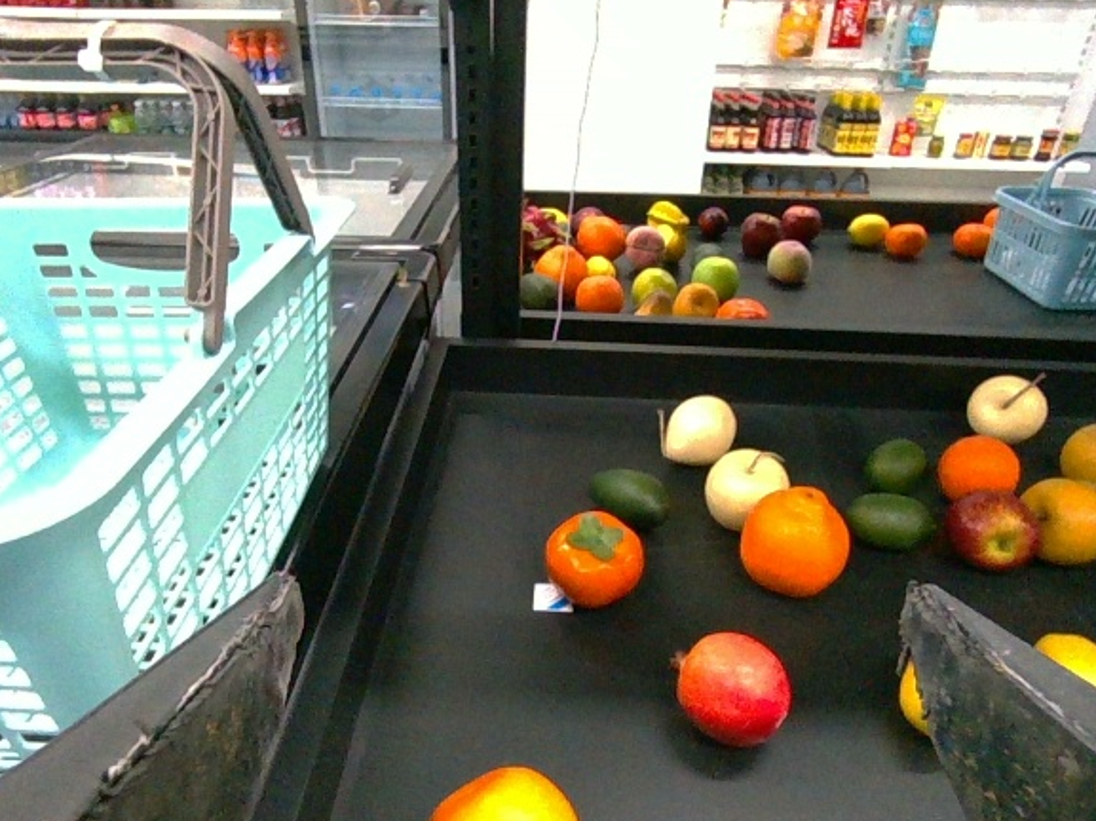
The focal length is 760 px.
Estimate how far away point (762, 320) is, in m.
1.11
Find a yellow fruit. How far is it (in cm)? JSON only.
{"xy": [1072, 645], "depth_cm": 58.5}
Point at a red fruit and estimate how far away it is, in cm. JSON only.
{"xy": [734, 688], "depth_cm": 53.4}
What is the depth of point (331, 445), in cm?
62.2
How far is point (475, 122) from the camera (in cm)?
87.6
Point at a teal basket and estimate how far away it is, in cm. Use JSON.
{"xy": [118, 470], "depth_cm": 27.5}
